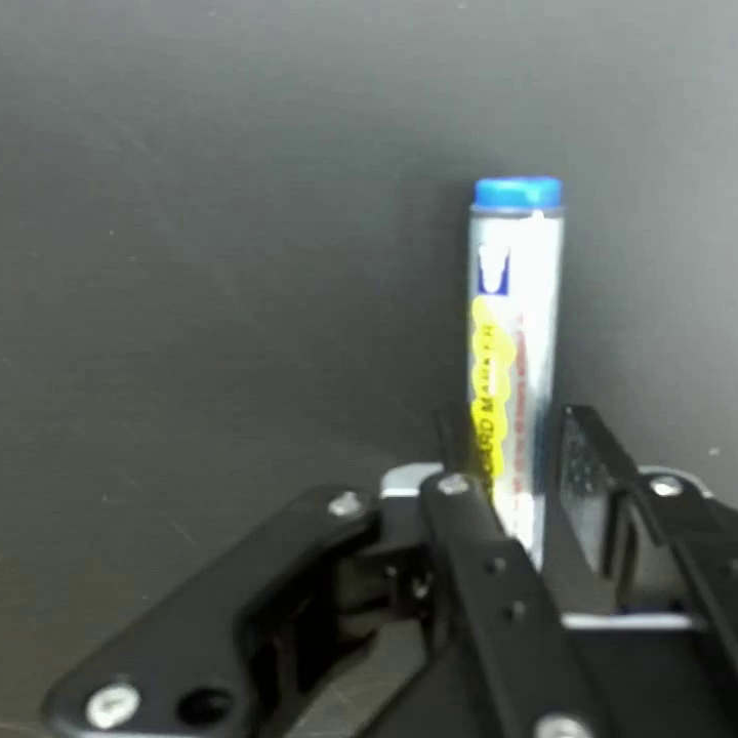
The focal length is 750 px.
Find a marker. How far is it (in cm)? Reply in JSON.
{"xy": [515, 308], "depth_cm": 15.1}
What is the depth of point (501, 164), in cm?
16.6
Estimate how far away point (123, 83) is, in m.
0.17
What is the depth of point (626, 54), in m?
0.16
